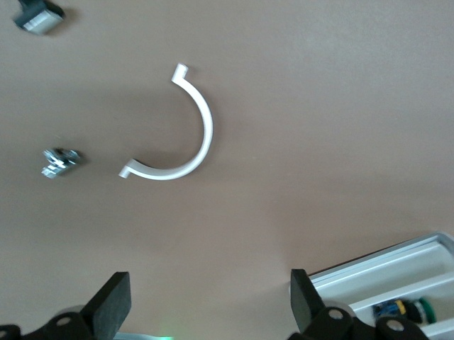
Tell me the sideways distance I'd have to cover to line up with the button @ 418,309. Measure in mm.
Right by 294 millimetres.
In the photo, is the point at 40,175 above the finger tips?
Yes.
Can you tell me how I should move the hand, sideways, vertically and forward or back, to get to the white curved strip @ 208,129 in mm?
Left by 21 millimetres, up by 105 millimetres, forward by 244 millimetres.
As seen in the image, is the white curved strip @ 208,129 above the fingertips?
Yes.
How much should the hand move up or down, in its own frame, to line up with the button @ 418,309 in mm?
Down by 163 millimetres.
